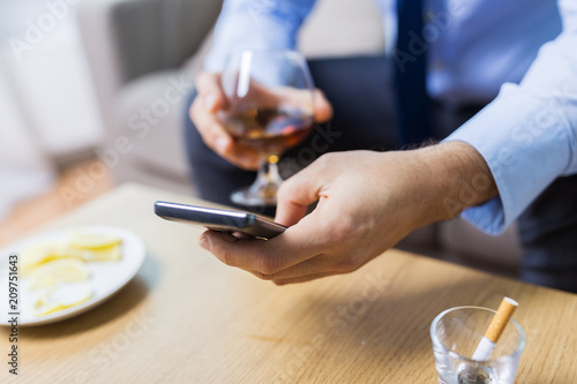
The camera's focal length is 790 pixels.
point-to-point distance the black smartphone at <219, 219>–the lemon slice at <58, 273> - 9 inches
est. distance the surface at <140, 221> to the surface at <240, 65> - 8 inches
the lemon slice at <58, 273> z-depth - 28 inches
shallower of the black smartphone and the surface at <140, 221> - The black smartphone
the surface at <386, 81> distance from lens - 41 inches
